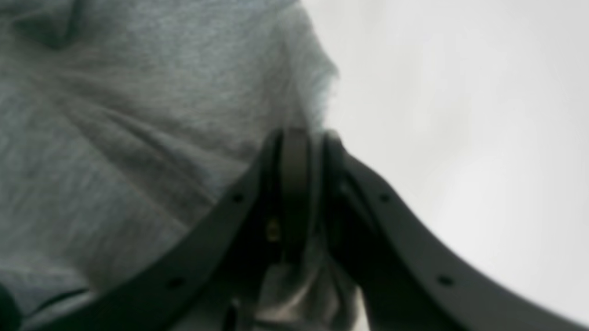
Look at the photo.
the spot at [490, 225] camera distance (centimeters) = 18.8
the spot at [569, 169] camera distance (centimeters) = 19.6
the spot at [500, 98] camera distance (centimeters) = 19.0
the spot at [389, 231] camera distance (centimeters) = 7.1
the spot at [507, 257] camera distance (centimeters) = 18.9
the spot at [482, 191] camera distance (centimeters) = 18.9
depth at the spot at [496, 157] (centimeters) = 18.9
